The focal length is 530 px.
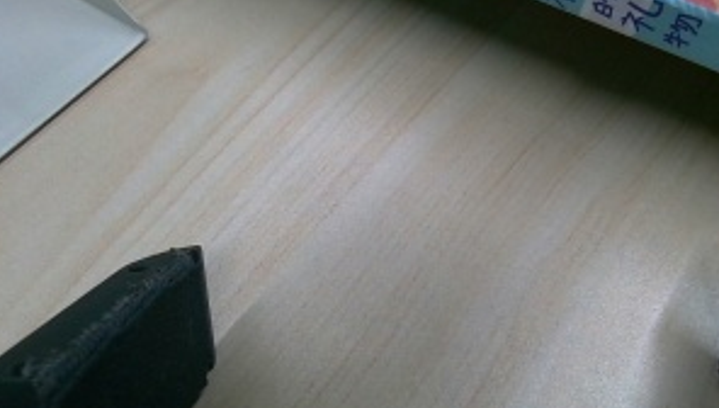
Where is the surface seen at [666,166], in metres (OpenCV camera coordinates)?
(0.067, -0.008, 0.109)

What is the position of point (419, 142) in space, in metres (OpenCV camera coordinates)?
(0.014, -0.014, 0.119)

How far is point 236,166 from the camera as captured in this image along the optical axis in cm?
12.0

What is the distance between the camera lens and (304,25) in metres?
0.140

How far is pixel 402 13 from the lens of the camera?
14.0 cm

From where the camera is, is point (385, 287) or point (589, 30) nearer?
point (385, 287)

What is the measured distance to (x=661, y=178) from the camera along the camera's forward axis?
0.108 meters

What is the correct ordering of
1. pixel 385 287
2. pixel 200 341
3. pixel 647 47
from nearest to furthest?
pixel 200 341, pixel 385 287, pixel 647 47

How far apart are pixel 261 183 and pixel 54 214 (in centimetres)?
4.3

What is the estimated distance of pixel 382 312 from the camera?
100 mm

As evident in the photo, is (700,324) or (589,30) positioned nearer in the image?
(700,324)

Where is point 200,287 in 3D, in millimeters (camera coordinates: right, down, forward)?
(-23, 13, 81)

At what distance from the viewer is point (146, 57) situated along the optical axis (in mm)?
139

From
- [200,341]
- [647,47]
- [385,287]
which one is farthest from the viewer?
[647,47]

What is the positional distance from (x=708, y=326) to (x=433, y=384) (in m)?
0.053

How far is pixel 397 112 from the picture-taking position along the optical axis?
0.404 feet

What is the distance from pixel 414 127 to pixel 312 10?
0.153 feet

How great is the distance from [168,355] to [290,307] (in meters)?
0.032

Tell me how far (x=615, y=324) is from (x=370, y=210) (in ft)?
0.175

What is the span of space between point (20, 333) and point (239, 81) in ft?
0.229

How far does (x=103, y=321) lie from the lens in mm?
64

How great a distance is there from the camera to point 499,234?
0.346 ft

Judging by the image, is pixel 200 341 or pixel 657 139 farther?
pixel 657 139
